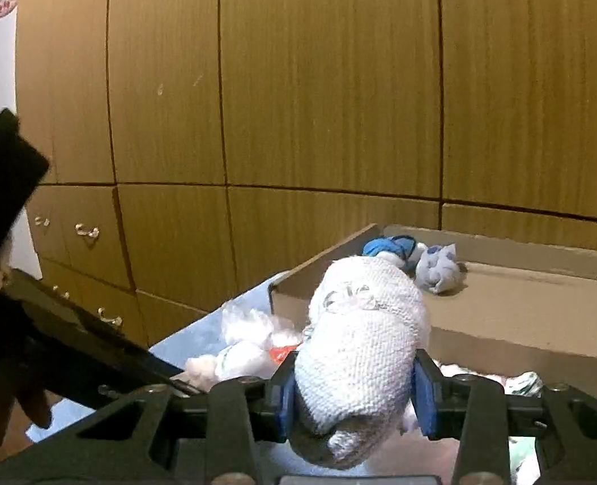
camera-to-cardboard box @ column 558, row 309 distance: 0.408 meters
the white knitted sock roll @ column 366, row 331 camera depth: 0.123 meters
pixel column 229, row 400 camera distance: 0.089 meters
pixel column 265, row 405 distance to camera: 0.099 meters
d_depth(pixel column 181, row 162, pixel column 439, row 28): 0.348 meters
pixel column 200, row 15 depth beyond pixel column 462, row 162: 0.173 meters
3D dist the white knitted sock roll @ column 366, row 331 to the cardboard box @ column 558, row 309: 0.394 meters
